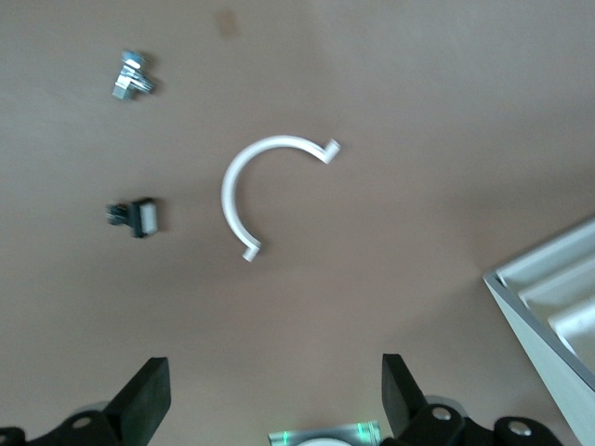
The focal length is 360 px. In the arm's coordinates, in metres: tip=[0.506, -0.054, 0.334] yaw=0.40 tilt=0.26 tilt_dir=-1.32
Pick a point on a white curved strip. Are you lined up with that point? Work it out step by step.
White curved strip: at (280, 141)
Where the gripper would land: (301, 187)
Offset right in the image: about -0.026 m
Offset up in the image: about 0.062 m
Image right, in the arm's axes = (cos(yaw), sin(yaw)) = (cos(0.40), sin(0.40)) = (0.921, 0.389)
Image up, in the arm's axes = (-sin(yaw), cos(yaw)) = (-0.389, 0.921)
Move = offset right * image right + offset up * image up = -0.026 * (0.921, 0.389) + 0.062 * (-0.389, 0.921) = (-0.048, 0.047) m
Goal = tip + move = (0.506, -0.054) + (-0.048, 0.047) = (0.458, -0.007) m
Distance to move = sqrt((-0.048)^2 + 0.047^2) = 0.067 m
Lined up (within 0.02 m)? 0.067 >= 0.02, so no
